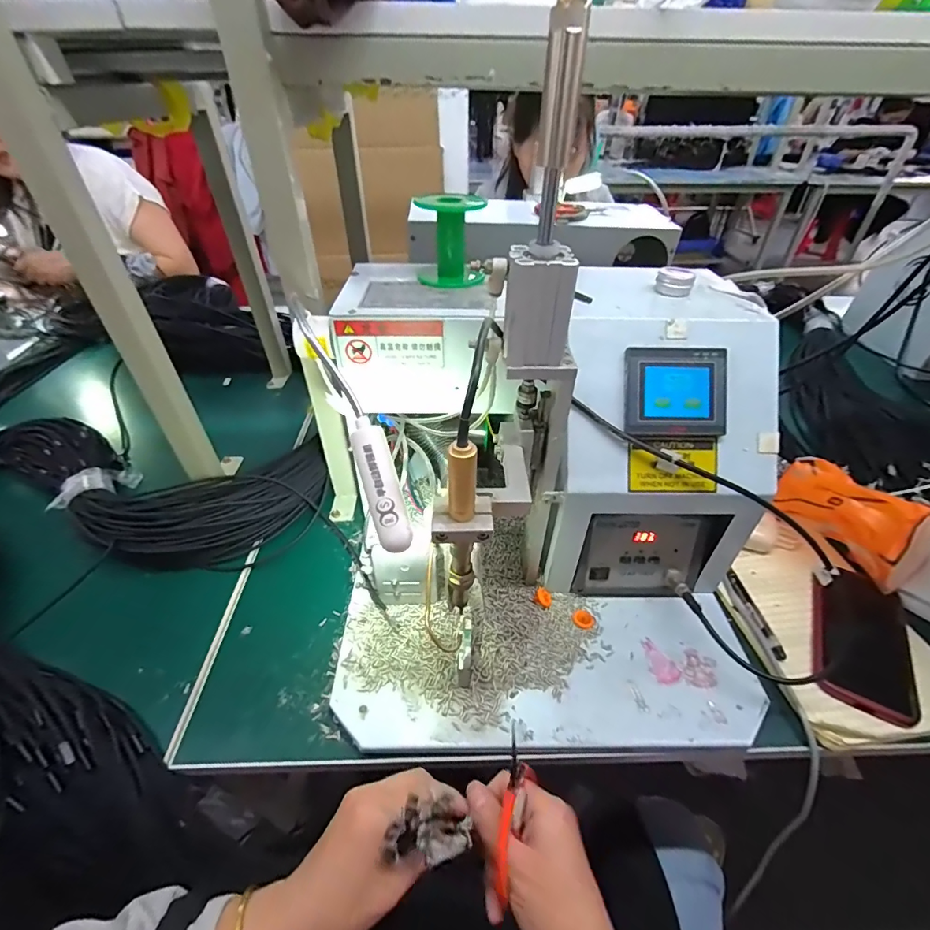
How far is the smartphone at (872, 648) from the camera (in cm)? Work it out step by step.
Edges: (849, 570), (874, 717)
Physical size parallel to the image plane ≈ 15.5 cm
Apparent size = √((874 - 849)² + (717 - 570)²) = 149 px
Focal length ≈ 450 px
Depth = focal length · physical size / apparent size = 450 · 15.5 / 149 = 46.8 cm
